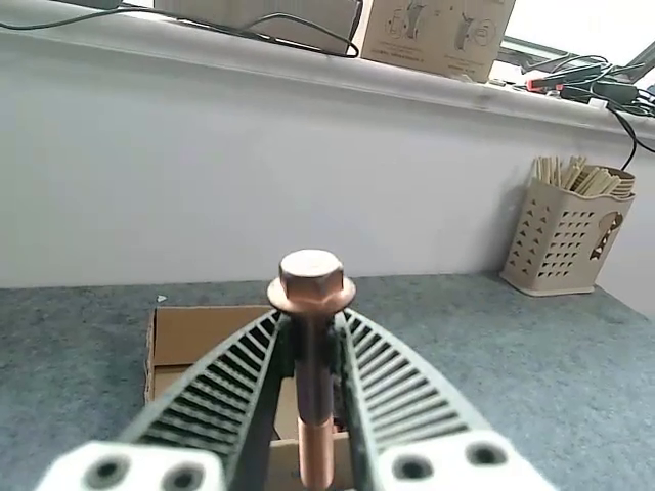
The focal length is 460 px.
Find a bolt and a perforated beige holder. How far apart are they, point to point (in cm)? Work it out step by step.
Bolt: at (310, 338), depth ≈ 11.7 cm
Perforated beige holder: at (562, 237), depth ≈ 65.6 cm
Gap in the image plane ≈ 33.9 cm
Depth gap = 65.6 - 11.7 = 53.9 cm
Distance = √(gap in the image plane² + depth gap²) = √(33.9² + 53.9²) = 63.7 cm
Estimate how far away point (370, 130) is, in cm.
53.5
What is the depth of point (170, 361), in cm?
39.0
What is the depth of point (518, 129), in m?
0.618
